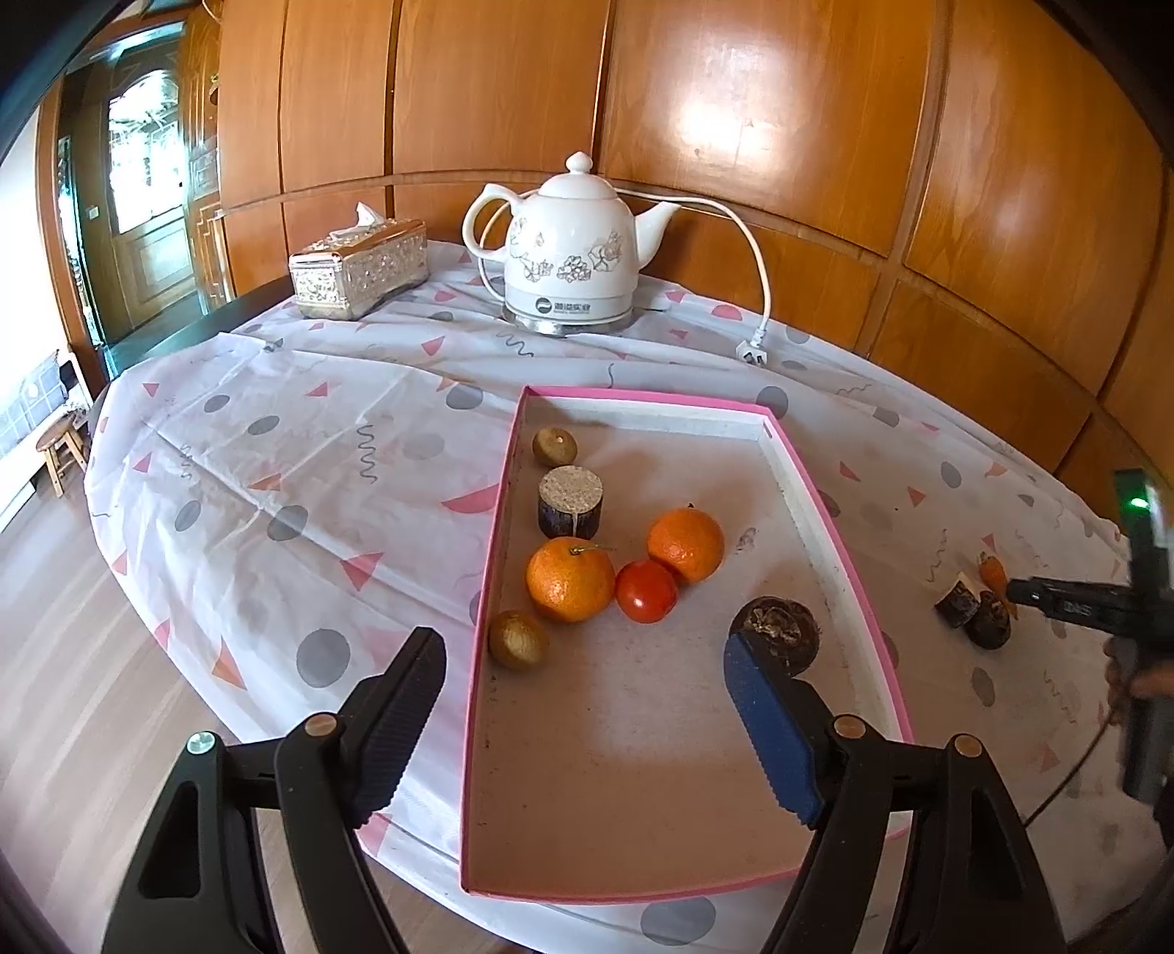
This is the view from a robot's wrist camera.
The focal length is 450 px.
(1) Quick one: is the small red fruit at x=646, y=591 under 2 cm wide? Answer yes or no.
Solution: no
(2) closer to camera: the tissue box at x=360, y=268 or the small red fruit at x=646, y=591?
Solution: Between the tissue box at x=360, y=268 and the small red fruit at x=646, y=591, the one more in the foreground is the small red fruit.
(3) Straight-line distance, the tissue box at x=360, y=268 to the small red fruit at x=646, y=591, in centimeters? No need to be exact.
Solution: The actual distance between the tissue box at x=360, y=268 and the small red fruit at x=646, y=591 is close to 51 cm.
